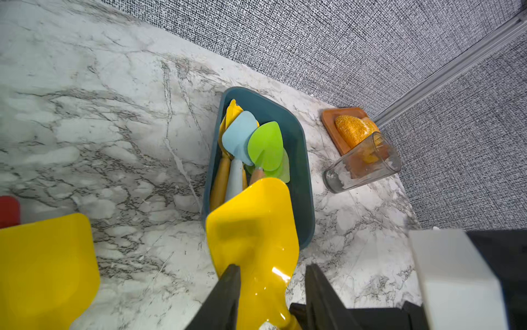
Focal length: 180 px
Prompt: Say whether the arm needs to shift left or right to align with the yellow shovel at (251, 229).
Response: left

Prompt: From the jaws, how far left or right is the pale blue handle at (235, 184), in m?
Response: left 0.047m

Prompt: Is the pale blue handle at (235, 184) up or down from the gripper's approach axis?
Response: down

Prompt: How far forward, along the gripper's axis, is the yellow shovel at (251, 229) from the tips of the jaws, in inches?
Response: around 1.3in

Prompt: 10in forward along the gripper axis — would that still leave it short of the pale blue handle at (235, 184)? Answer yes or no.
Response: no

